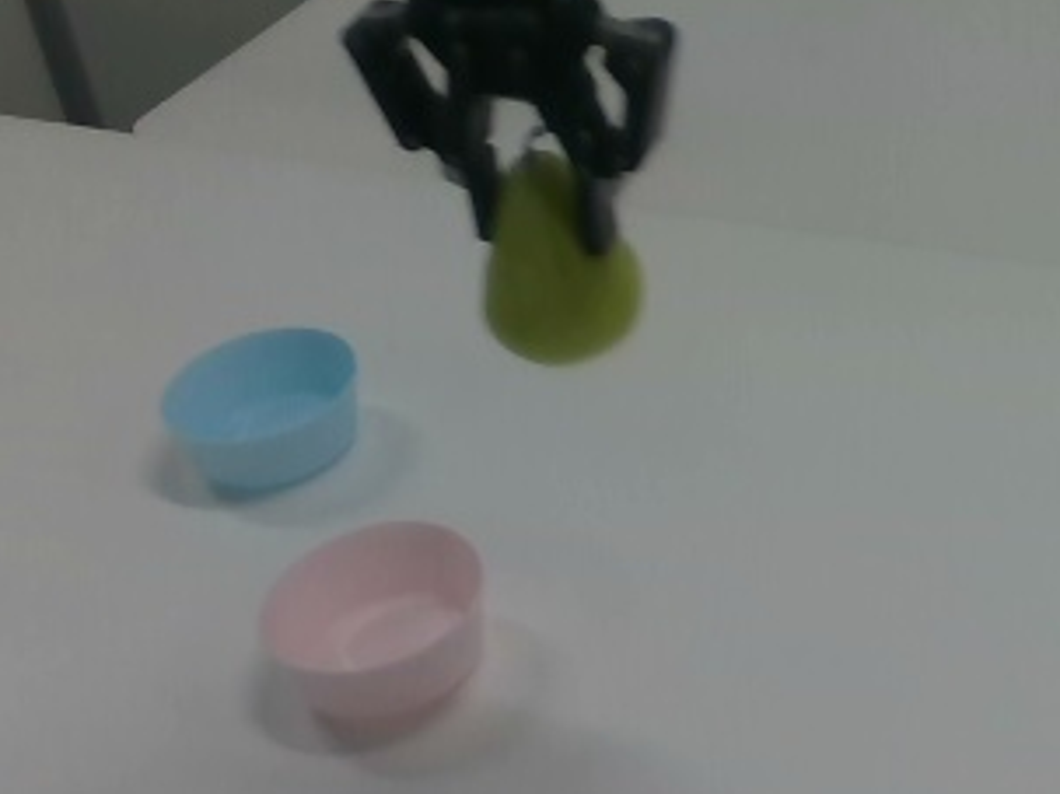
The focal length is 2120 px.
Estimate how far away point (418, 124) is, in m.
0.88
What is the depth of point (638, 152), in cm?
85.1
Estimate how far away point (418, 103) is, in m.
0.90
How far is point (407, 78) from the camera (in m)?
0.88
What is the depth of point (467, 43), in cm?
83.8
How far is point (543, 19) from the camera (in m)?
0.83
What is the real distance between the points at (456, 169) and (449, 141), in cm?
1.4
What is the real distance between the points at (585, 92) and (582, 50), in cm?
3.2
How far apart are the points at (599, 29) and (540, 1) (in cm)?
2.6
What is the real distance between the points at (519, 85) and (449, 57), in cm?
3.0
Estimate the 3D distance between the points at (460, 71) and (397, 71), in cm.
4.0
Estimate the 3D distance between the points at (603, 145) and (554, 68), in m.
0.04
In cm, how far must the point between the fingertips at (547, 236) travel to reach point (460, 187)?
4.2
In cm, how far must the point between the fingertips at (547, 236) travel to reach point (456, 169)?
4.9
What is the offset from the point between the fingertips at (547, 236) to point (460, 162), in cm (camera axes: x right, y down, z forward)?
-3.4, -2.9, -2.5
